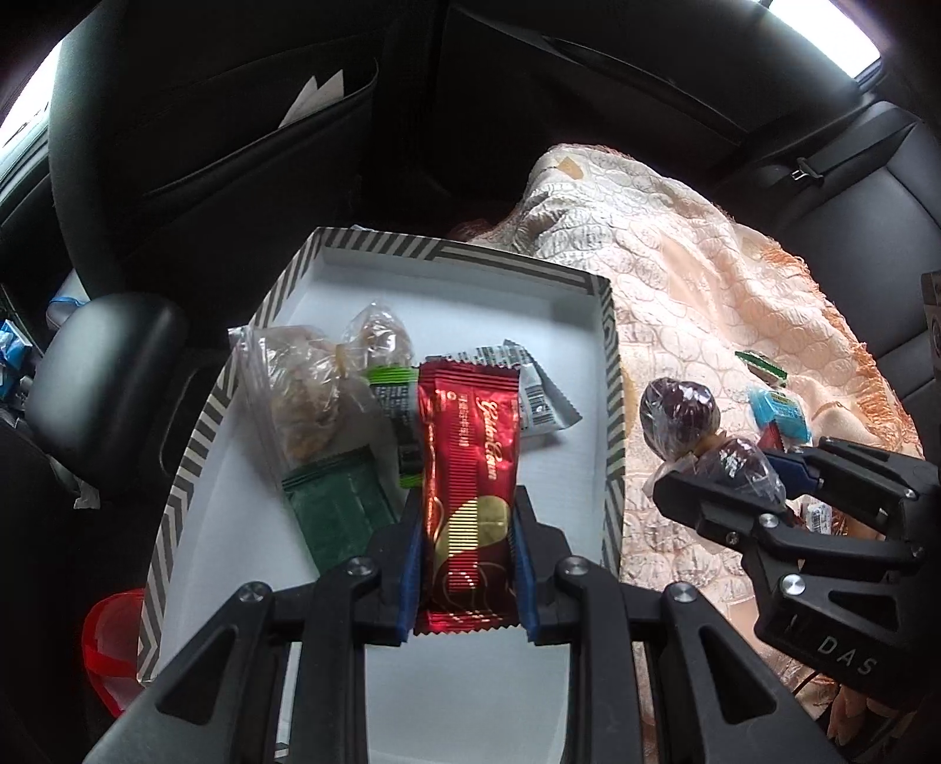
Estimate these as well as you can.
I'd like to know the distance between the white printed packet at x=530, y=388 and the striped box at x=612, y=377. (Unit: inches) About 2.1 in.
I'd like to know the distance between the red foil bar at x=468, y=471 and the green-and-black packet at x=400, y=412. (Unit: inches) About 2.7 in.
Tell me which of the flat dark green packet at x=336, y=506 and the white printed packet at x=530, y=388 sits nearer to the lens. It looks like the flat dark green packet is nearer.
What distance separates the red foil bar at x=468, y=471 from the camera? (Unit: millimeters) Roughly 105 mm from the viewpoint.
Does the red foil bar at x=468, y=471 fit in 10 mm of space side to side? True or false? False
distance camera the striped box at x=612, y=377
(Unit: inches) Its depth is about 8.2 in.
